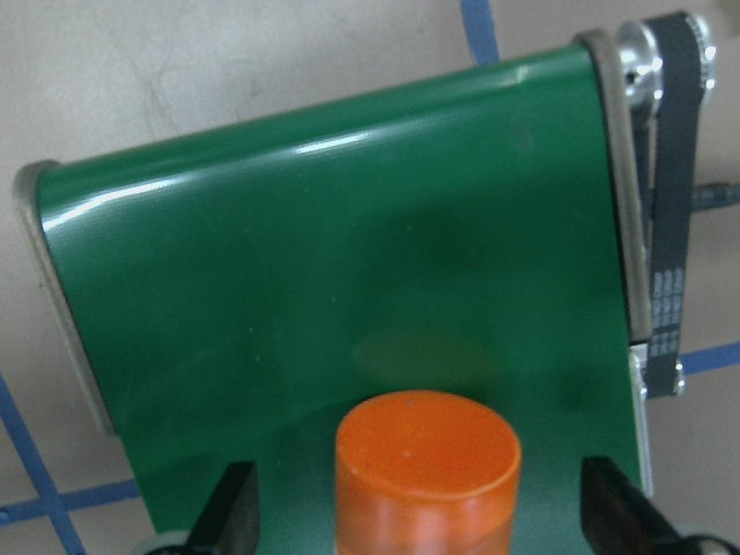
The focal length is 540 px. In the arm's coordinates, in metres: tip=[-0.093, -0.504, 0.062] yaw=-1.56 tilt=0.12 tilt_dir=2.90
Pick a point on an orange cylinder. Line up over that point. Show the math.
Orange cylinder: at (428, 474)
Going straight down, the gripper lands at: (414, 471)
Error right in the picture ≈ 0.002 m
Error up in the picture ≈ 0.017 m
Picture right, in the arm's axes = (cos(yaw), sin(yaw)) = (cos(-1.56), sin(-1.56)) = (0.011, -1.000)
Picture up, in the arm's axes = (-sin(yaw), cos(yaw)) = (1.000, 0.011)
Move = error right * picture right + error up * picture up = 0.002 * (0.011, -1.000) + 0.017 * (1.000, 0.011) = (0.017, -0.002) m
Target = tip + move = (-0.093, -0.504) + (0.017, -0.002) = (-0.076, -0.506) m
Length of the move = sqrt(0.017^2 + (-0.002)^2) = 0.017 m
Lined up to begin with (within 0.02 m)? 0.017 < 0.02, so yes
